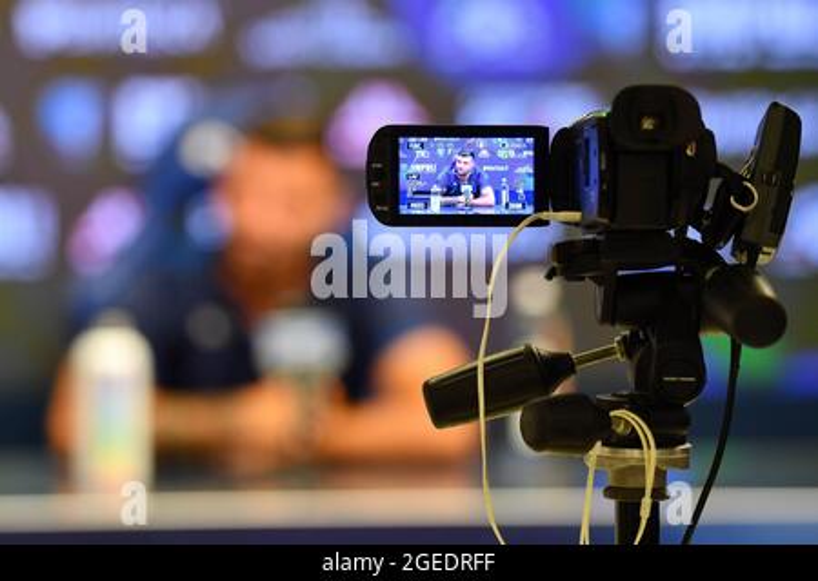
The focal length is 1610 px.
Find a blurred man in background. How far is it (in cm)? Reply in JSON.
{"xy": [259, 289], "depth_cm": 212.8}
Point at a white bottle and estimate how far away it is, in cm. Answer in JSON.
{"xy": [111, 407], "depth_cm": 212.9}
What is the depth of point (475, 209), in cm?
130.2
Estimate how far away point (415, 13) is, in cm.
213.0
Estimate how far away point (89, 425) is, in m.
2.132
